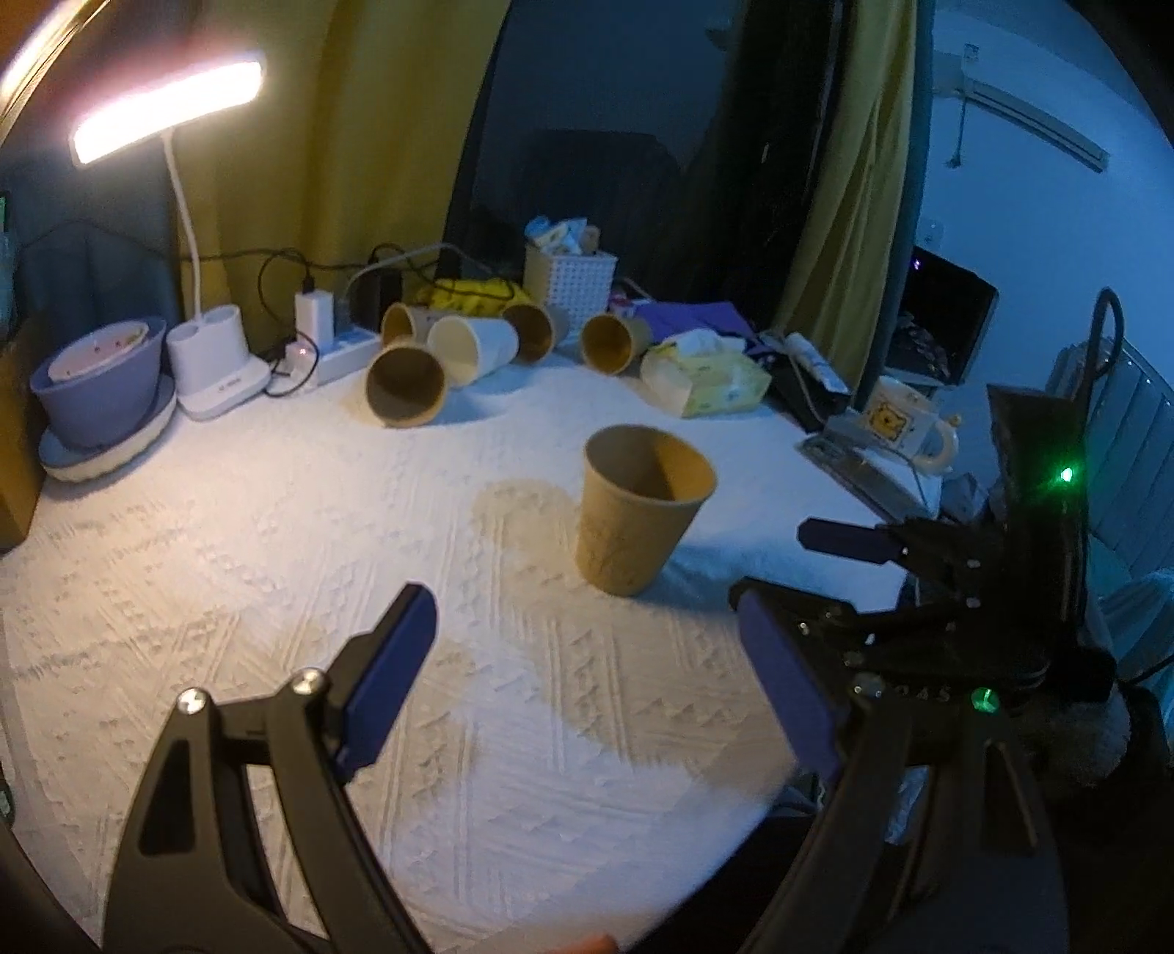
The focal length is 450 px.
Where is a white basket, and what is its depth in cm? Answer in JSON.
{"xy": [569, 282], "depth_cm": 53.6}
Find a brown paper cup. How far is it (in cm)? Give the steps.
Location: (629, 472)
Endpoints: (579, 570), (672, 435)
Span in the image = √((672 - 579)² + (570 - 435)²) = 164 px
Physical span ≈ 9.7 cm
Depth = focal length · physical span / span in the image = 450 · 9.7 / 164 = 26.6 cm
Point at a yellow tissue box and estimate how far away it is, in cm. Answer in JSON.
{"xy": [727, 382], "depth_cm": 45.0}
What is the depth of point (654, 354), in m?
0.473
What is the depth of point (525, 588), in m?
0.255
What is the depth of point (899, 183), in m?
0.759
